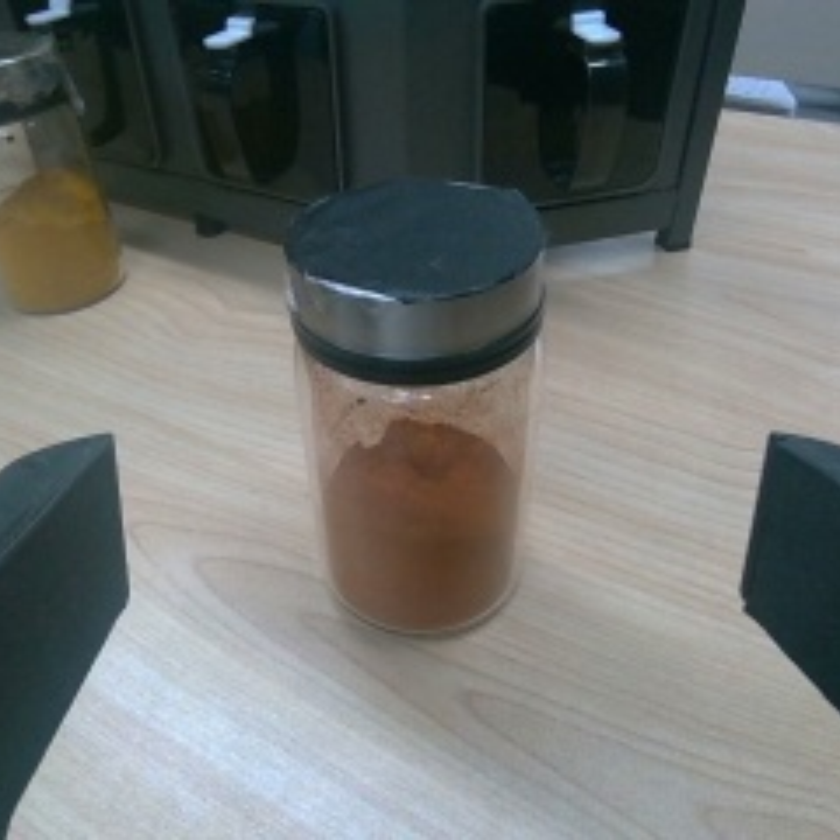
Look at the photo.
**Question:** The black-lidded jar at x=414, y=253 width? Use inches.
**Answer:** Around 2.2 in, I'd say.

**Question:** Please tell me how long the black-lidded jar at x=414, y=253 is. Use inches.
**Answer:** It measures roughly 4.8 in.

